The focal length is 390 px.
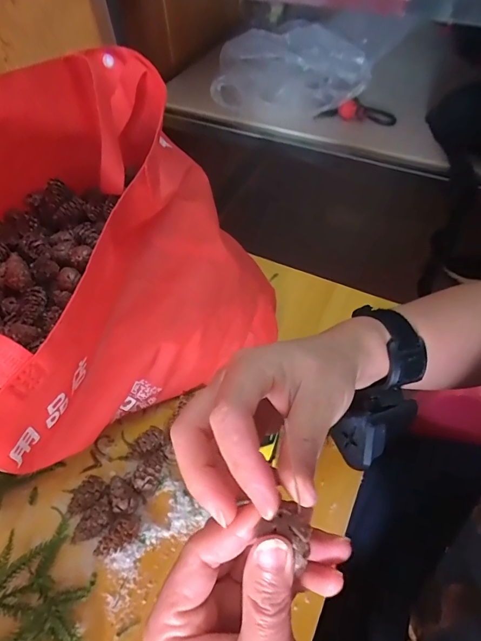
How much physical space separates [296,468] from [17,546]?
0.30 metres

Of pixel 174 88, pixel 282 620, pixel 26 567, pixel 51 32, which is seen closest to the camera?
pixel 282 620

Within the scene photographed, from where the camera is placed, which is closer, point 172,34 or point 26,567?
point 26,567

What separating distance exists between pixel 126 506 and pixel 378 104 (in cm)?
88.5

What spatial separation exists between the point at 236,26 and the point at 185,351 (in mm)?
621

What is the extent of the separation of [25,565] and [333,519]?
10.02 inches

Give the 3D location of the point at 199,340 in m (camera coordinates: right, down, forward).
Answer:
(-0.036, 0.018, 0.348)

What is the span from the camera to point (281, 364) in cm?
19.4

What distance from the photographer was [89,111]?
1.363 ft

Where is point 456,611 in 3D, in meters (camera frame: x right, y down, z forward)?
(0.118, 0.158, 0.213)

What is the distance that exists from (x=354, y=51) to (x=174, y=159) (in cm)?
35.7

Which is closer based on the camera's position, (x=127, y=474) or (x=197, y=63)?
(x=127, y=474)

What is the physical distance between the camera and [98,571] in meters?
0.32

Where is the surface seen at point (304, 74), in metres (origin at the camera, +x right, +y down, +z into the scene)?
(0.103, -0.396, 0.630)

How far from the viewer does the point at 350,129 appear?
619 millimetres

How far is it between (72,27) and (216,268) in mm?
510

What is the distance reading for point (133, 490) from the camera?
0.34 meters

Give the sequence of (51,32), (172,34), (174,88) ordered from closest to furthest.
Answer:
(51,32)
(172,34)
(174,88)

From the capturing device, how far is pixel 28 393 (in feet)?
0.75

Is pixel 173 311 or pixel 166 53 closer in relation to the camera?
pixel 173 311

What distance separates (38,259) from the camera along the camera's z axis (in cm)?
39.1

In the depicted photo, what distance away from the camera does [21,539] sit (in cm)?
33.2

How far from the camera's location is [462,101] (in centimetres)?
58.2
